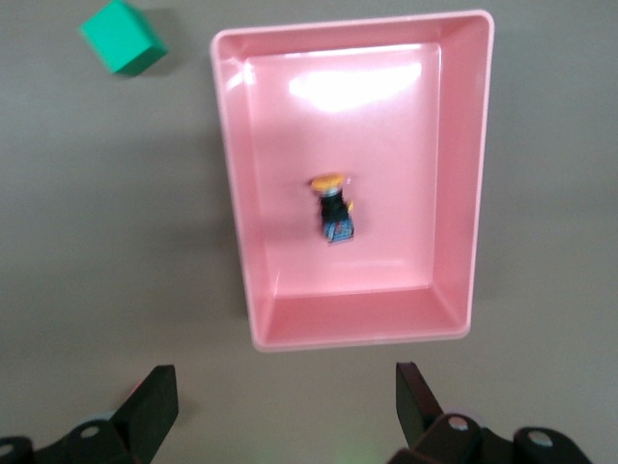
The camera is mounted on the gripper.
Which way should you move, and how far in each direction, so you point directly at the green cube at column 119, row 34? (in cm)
Centering the claw on the green cube at column 119, row 34 means moving it 17.3 cm to the left and 22.8 cm up.
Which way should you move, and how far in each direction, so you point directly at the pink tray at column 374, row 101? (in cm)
Centering the claw on the pink tray at column 374, row 101 means moving it 8.5 cm to the right and 17.8 cm up.
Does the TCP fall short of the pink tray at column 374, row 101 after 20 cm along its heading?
Yes
